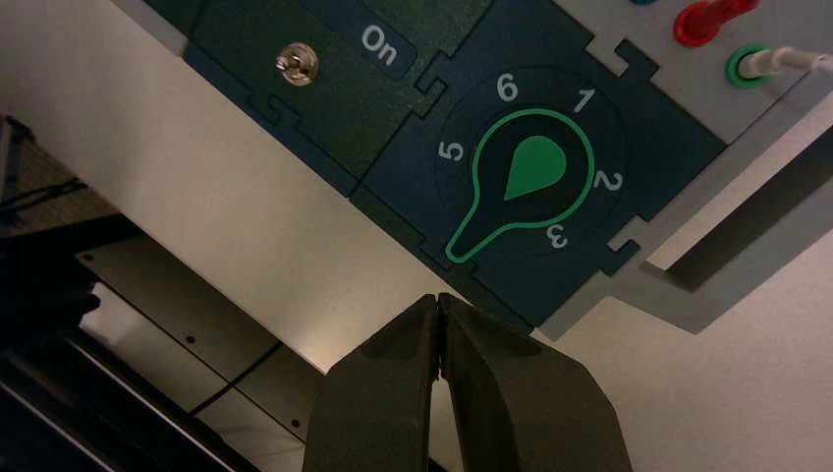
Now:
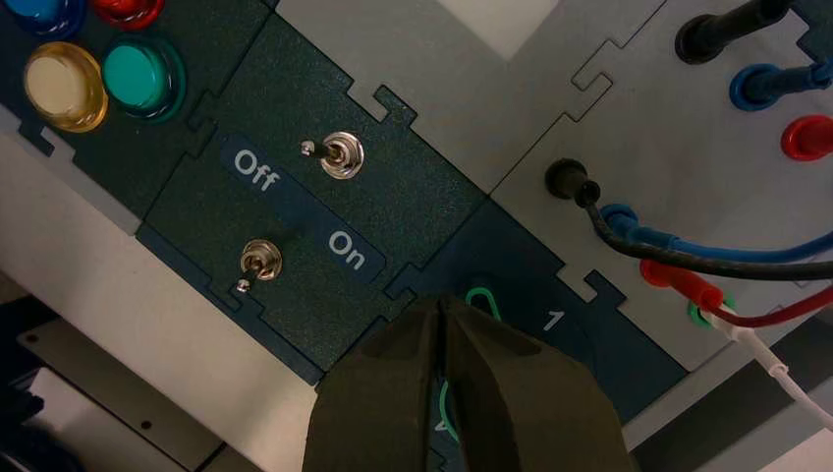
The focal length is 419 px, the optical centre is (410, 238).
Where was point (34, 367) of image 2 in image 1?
[91, 281]
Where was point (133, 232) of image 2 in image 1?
[180, 52]
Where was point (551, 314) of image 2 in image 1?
[582, 93]
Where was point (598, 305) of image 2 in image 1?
[630, 78]
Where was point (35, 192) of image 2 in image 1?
[91, 81]
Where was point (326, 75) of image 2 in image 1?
out of view
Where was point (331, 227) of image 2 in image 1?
[364, 22]
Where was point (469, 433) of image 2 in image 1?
on the gripper
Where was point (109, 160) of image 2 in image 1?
out of view
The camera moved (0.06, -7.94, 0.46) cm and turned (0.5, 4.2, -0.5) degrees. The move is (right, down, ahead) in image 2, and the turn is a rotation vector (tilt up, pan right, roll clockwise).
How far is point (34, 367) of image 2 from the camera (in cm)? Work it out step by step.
Same point in image 1: (91, 281)
Lens distortion: small
Corrected for the turn = (91, 281) rotated by (-0.5, -4.2, 0.5) degrees = (39, 284)
Parallax in y = 284 - 367 = -83 px
Pixels from centre = 284 - 238 = 46 px
Depth = (focal length * move down - pixels from centre * move ahead) / parallax = (419 * (-7.94) - 46 * 0.46) / (-83) = (-3326.86 - 21.16) / (-83) = -3348.02 / (-83) = 40.3 cm
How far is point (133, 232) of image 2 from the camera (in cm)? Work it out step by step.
Same point in image 1: (180, 52)
Lens distortion: small
Corrected for the turn = (180, 52) rotated by (-0.5, -4.2, 0.5) degrees = (141, 46)
Parallax in y = 46 - 232 = -186 px
Pixels from centre = 46 - 238 = -192 px
Depth = (focal length * move down - pixels from centre * move ahead) / parallax = (419 * (-7.94) - (-192) * 0.46) / (-186) = (-3326.86 - (-88.32)) / (-186) = -3238.54 / (-186) = 17.4 cm
